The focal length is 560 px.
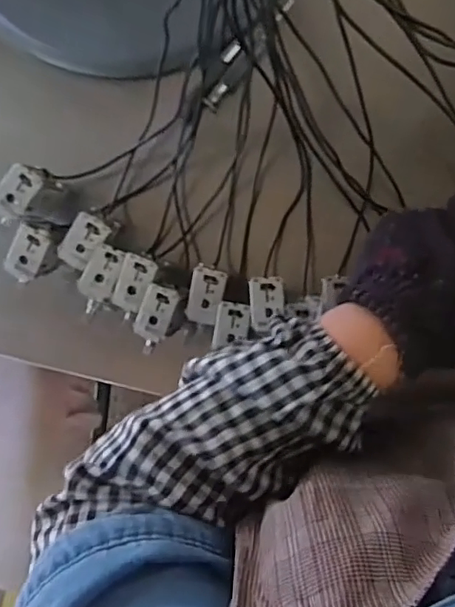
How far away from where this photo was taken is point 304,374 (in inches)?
11.32

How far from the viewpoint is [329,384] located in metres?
0.29

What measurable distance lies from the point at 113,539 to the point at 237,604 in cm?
7.4

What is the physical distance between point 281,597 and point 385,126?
0.38 m

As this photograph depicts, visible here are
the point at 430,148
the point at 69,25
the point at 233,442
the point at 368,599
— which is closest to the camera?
the point at 368,599

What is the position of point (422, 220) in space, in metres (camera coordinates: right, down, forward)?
(0.117, -0.048, 0.322)

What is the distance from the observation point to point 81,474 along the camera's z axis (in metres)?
0.30

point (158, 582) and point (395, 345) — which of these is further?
point (395, 345)

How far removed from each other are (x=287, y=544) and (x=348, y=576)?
0.121ft

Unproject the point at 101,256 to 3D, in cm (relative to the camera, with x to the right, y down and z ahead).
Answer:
(-8.5, -2.9, 43.7)

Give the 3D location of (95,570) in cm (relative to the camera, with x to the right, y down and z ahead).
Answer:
(-5.7, 12.0, 25.0)

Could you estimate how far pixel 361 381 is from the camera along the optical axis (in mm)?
295

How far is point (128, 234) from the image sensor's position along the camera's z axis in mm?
502

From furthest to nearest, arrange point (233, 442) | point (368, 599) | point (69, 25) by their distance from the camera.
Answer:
point (69, 25), point (233, 442), point (368, 599)

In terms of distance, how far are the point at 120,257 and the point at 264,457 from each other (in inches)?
7.92

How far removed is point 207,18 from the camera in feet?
1.23

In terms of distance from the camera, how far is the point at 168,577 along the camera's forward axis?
0.828 feet

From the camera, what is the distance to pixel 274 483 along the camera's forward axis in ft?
0.99

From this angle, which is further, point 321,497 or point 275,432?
point 275,432

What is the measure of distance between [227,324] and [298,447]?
117 mm

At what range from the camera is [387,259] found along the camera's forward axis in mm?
314

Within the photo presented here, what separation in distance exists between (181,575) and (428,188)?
1.164 feet

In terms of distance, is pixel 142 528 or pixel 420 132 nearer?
pixel 142 528
